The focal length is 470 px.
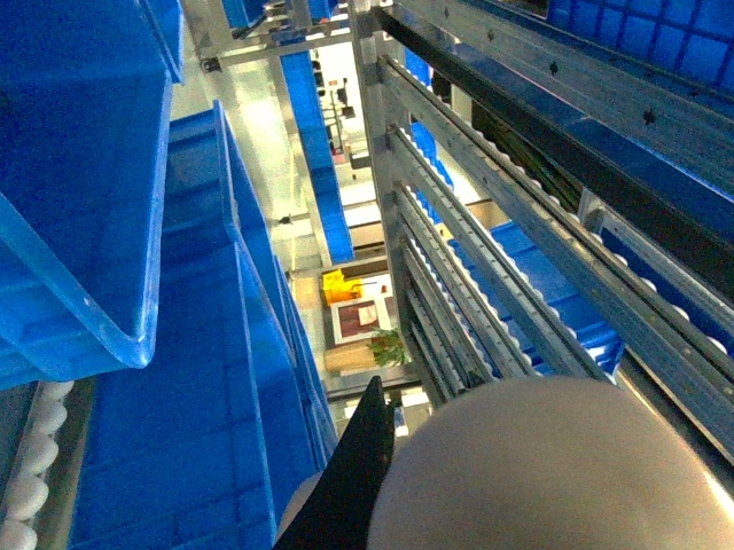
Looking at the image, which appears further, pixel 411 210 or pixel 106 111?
pixel 411 210

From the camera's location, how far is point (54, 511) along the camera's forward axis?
16.14 inches

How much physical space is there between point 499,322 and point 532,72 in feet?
1.534

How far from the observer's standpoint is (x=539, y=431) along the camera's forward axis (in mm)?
67

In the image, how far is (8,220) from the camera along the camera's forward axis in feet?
0.488

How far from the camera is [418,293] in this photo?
1326mm

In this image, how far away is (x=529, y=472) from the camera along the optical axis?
0.064 m

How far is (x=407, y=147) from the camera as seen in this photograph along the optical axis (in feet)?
3.295

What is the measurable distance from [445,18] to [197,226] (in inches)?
16.93

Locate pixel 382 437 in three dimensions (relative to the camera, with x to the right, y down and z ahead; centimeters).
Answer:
(0.1, 2.9, 8.8)

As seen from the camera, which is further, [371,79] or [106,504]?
[371,79]

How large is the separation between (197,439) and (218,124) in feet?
2.051

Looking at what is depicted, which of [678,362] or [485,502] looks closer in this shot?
[485,502]

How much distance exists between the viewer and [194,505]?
38.3 centimetres

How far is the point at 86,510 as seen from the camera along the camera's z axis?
393mm

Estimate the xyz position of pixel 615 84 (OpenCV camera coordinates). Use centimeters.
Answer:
(18.2, -15.5, 35.3)

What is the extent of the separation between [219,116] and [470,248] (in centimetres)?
53.3
